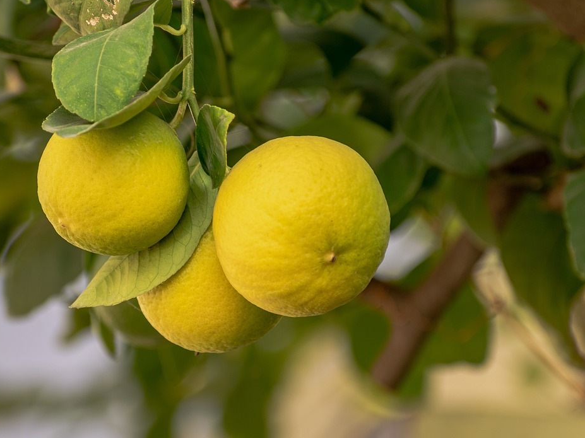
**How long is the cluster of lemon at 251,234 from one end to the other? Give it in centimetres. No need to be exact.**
13 cm

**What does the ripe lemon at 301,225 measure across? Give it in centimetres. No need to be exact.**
7 cm

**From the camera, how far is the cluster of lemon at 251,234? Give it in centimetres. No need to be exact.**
40 cm

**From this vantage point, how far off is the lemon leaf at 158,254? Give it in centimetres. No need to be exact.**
43 cm

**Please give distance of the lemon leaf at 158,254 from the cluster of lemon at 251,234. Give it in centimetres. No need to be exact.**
5 cm

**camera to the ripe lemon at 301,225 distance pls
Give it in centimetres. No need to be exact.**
41 cm

